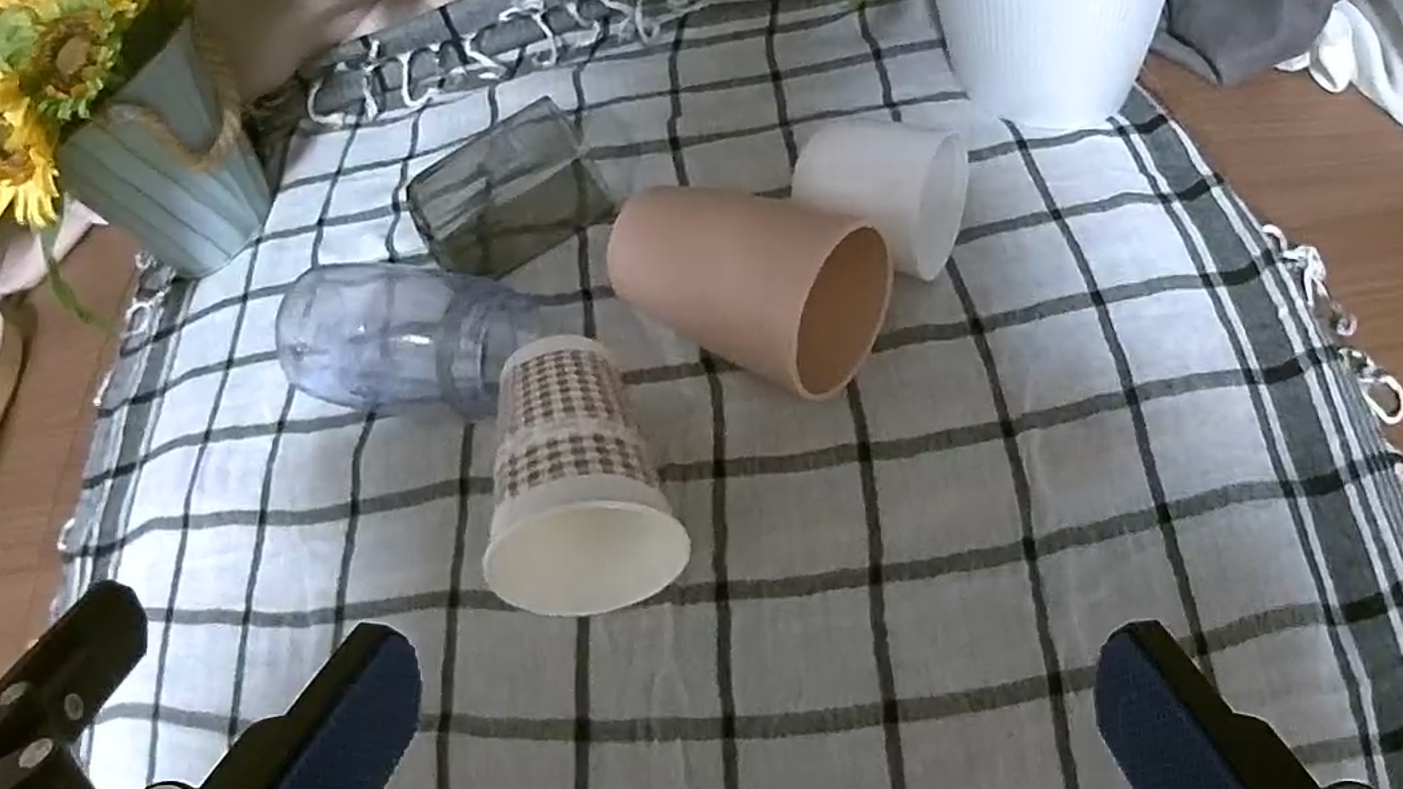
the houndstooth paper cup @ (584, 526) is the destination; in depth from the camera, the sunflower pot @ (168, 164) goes closer
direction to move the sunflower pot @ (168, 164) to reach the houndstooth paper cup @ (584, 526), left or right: right
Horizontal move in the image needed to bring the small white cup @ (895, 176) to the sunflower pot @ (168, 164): left.
